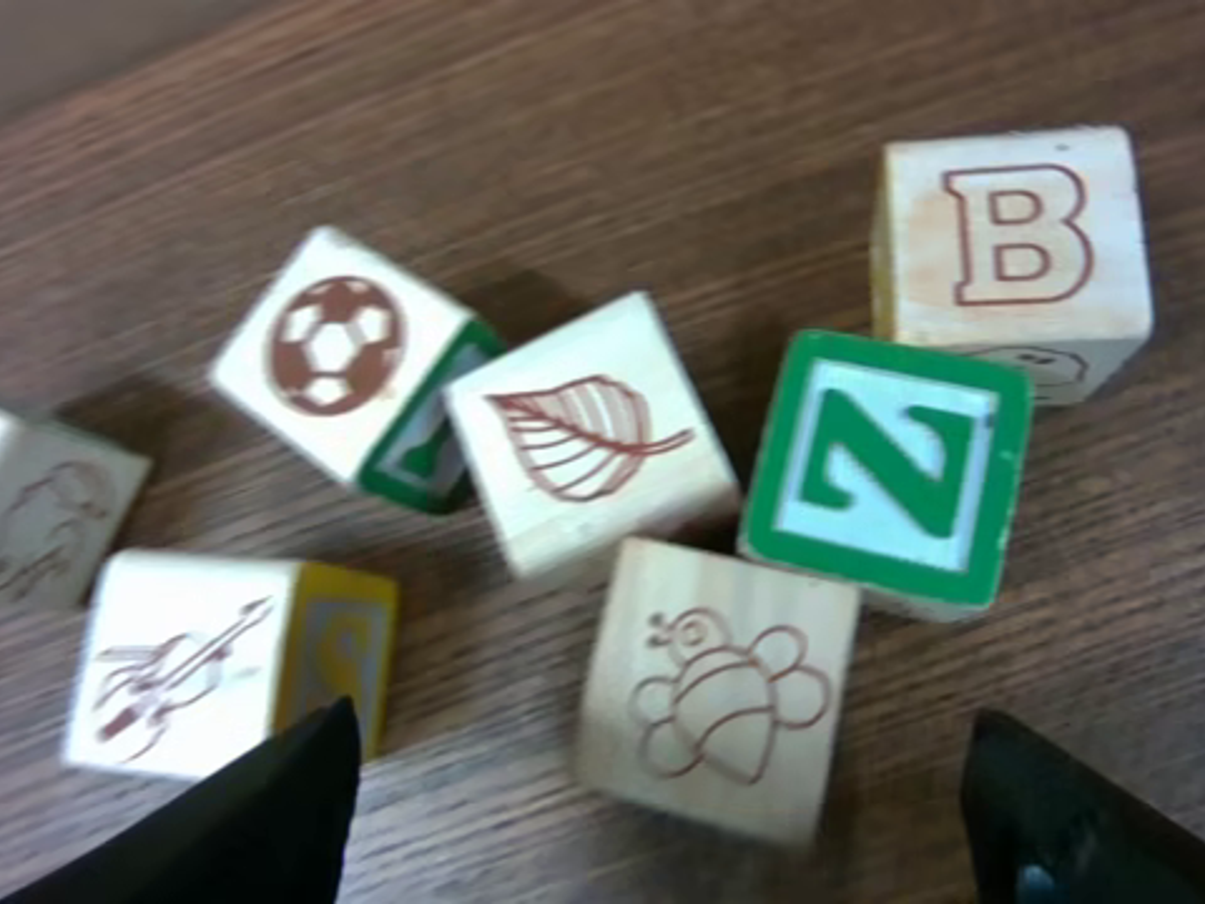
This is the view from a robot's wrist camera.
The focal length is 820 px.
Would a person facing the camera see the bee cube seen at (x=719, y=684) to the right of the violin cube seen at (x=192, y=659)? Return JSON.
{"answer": "no"}
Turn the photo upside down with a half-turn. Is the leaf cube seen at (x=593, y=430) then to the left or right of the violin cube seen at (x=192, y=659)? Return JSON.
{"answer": "left"}
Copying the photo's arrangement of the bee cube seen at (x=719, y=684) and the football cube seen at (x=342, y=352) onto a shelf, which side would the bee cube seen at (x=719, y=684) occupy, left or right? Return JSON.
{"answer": "right"}
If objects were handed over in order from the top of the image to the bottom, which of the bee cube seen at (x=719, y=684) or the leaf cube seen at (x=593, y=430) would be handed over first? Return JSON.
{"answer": "the leaf cube"}
